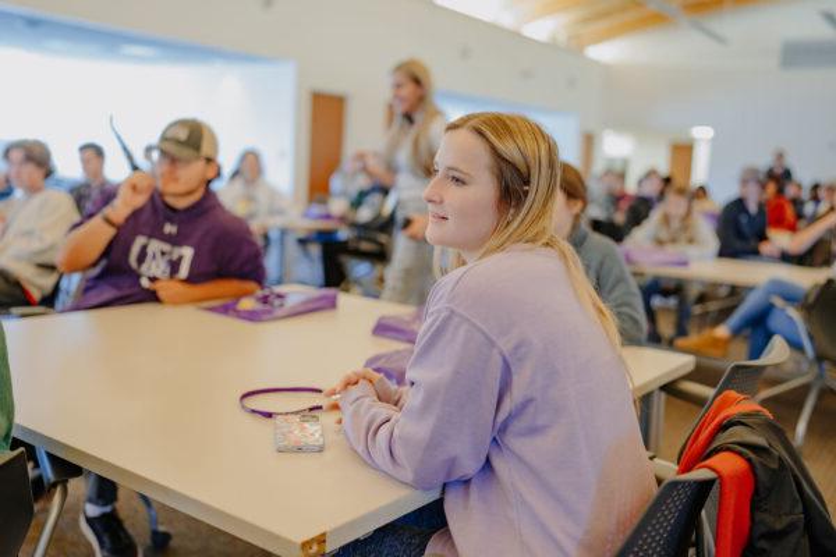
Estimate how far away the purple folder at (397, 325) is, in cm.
213.7
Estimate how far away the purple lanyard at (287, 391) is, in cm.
154.1
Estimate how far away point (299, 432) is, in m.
1.352
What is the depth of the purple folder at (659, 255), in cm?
442.2
